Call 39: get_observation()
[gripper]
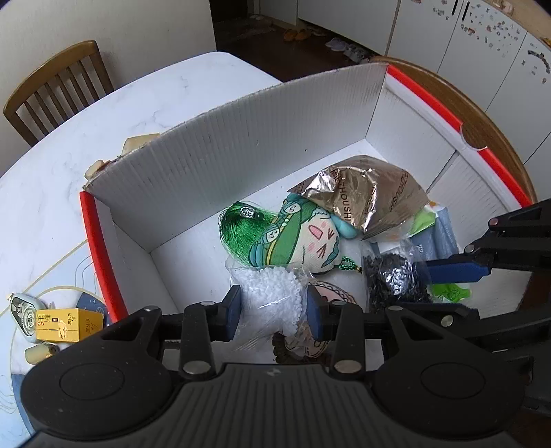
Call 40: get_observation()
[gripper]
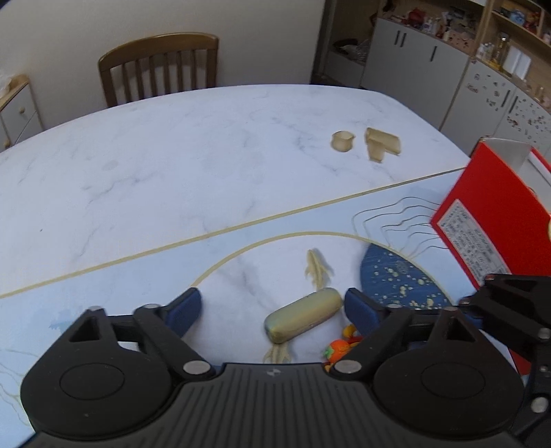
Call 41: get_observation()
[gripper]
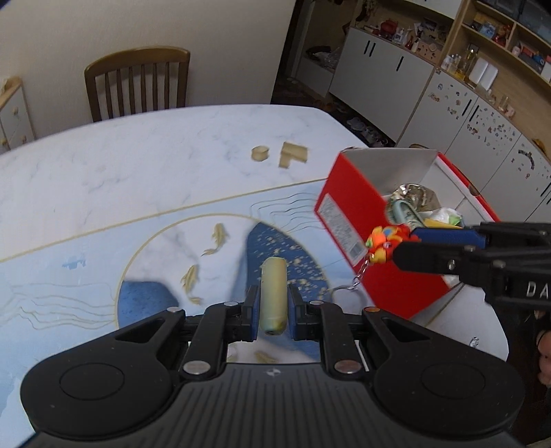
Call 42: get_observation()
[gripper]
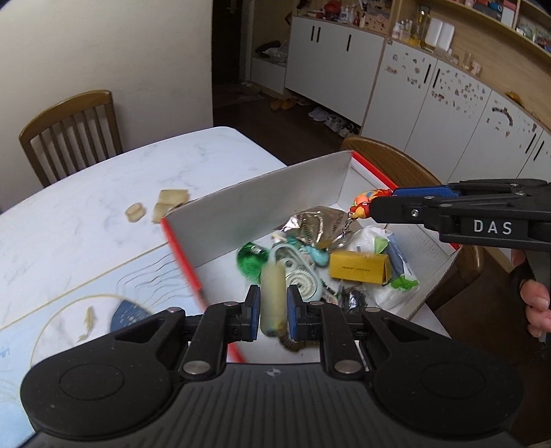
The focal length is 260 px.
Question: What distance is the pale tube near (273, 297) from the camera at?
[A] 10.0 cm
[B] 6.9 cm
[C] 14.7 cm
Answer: C

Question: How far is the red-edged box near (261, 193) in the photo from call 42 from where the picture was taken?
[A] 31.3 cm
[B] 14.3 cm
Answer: A

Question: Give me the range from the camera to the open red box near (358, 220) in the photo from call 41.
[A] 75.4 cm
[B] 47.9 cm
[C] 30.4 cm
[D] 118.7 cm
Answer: C

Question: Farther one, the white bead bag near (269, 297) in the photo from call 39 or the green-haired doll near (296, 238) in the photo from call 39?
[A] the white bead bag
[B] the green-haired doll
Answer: B

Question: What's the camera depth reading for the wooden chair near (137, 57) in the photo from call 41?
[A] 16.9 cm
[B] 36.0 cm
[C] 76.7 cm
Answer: C

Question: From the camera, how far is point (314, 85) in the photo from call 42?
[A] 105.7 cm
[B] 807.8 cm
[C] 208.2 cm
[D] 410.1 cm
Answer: C

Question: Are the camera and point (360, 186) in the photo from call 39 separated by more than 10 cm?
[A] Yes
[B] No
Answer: A

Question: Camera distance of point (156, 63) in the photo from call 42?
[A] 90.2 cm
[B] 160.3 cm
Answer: A

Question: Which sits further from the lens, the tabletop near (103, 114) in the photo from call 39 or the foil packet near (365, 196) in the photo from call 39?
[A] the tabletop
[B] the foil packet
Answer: A

